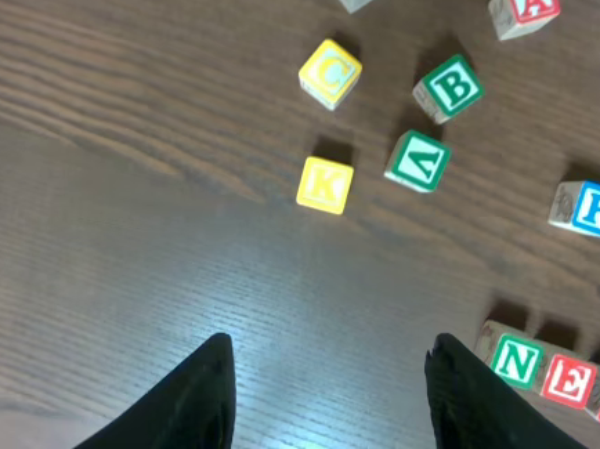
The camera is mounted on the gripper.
Which way would a fan aimed from the wooden cube at <450, 89> at the yellow-topped cube at <332, 68> push the air, right or left as seen by the camera?
Left

Suppose a pointer is wrongly resting on the yellow-topped cube at <332, 68> instead of the wooden cube at <450, 89>. To fix it, should it slide right or left in the picture?
Right

